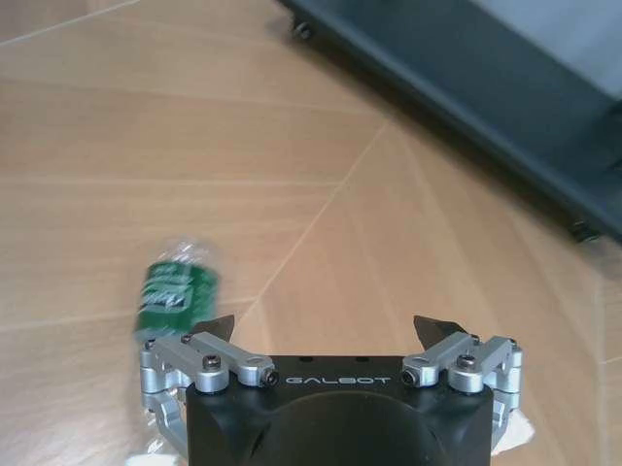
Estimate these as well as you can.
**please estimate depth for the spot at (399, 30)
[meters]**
about 0.587 metres

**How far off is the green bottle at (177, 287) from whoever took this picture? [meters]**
about 0.286 metres

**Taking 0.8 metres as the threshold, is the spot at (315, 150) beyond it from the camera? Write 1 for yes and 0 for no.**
0

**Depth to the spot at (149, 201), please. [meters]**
about 0.381 metres

